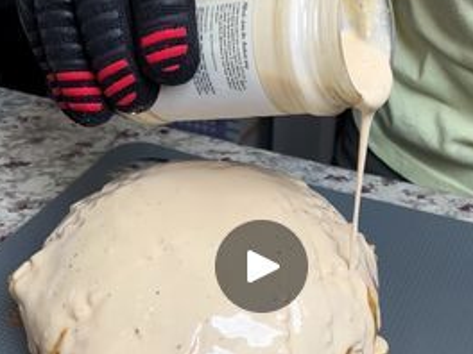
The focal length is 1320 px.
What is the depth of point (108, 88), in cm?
80.6
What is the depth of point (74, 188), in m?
1.013
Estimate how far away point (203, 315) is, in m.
0.807
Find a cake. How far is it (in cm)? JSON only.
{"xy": [181, 322], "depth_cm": 80.5}
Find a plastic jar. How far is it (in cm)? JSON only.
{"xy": [280, 40], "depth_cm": 76.2}
